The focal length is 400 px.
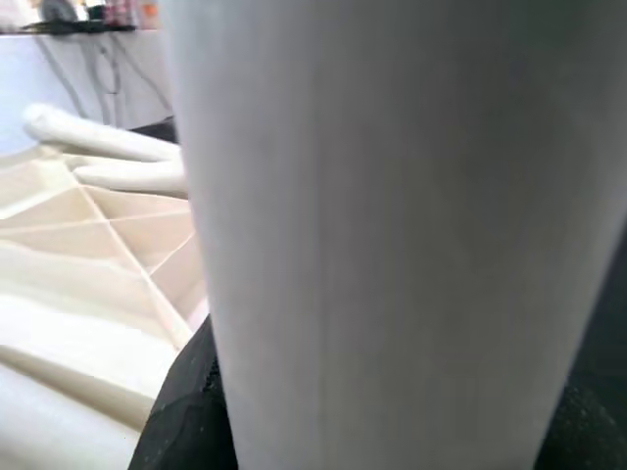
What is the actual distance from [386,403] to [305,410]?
1.2 cm

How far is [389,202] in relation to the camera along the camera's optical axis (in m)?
0.05

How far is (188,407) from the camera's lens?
2.42 inches

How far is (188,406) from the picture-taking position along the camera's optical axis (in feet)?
0.20

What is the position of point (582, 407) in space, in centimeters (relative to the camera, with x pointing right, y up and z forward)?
(4.1, -2.7, 6.1)

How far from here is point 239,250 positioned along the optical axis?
2.23 inches

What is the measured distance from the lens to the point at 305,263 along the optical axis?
5.1 cm

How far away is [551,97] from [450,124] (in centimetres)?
1.2

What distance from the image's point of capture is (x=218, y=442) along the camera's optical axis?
0.06 meters

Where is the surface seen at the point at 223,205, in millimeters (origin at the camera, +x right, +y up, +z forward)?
(-13, 4, 57)

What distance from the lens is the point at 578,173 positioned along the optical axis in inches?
1.87

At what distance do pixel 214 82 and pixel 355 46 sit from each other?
0.02 meters

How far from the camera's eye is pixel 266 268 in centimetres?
5.4

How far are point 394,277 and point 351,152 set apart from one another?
0.053ft

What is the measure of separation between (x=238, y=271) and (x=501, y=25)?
4.4cm

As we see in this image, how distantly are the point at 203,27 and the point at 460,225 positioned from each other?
0.04 metres

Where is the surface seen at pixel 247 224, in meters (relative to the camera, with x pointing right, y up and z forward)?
(-0.009, 0.001, 0.054)

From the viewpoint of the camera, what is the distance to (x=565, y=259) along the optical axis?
0.169 ft
